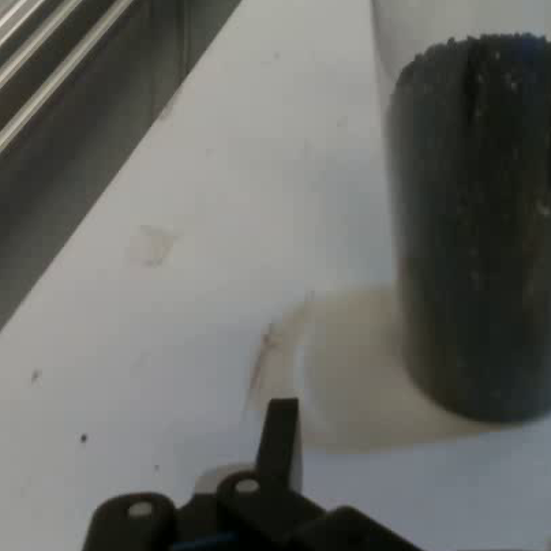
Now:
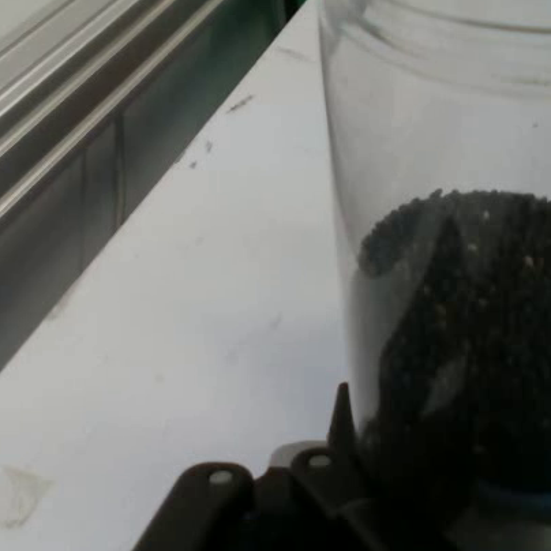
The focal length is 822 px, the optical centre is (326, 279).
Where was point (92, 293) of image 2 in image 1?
[191, 100]
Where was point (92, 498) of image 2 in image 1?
[208, 246]
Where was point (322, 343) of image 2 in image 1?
[380, 136]
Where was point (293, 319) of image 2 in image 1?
[356, 119]
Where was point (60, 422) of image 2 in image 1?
[178, 195]
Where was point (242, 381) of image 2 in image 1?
[316, 165]
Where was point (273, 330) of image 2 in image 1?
[340, 128]
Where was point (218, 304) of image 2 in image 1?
[295, 108]
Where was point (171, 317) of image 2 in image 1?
[257, 118]
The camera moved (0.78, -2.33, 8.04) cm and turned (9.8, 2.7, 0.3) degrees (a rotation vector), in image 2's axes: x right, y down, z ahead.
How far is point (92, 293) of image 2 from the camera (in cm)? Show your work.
Same point in image 1: (191, 100)
Lens distortion: small
Without the rotation = (191, 100) rotated by (-9.8, -2.7, -0.3) degrees = (154, 243)
Disparity in x = 154 - 92 = 62 px
Pixels from centre = 154 - 326 = -172 px
Depth = (focal length × move right - pixels from centre × move ahead) / disparity = (822 × 0.78 - (-172) × 8.04) / 62 = (641.16 - (-1382.88)) / 62 = 2024.04 / 62 = 32.6 cm
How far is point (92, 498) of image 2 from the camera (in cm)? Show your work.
Same point in image 1: (208, 246)
Lens distortion: small
Without the rotation = (208, 246) rotated by (-9.8, -2.7, -0.3) degrees = (167, 388)
Disparity in y = 388 - 498 = -110 px
Pixels from centre = 388 - 279 = 109 px
Depth = (focal length × move down - pixels from centre × move ahead) / disparity = (822 × (-2.33) - 109 × 8.04) / (-110) = (-1915.26 - 876.36) / (-110) = -2791.62 / (-110) = 25.4 cm
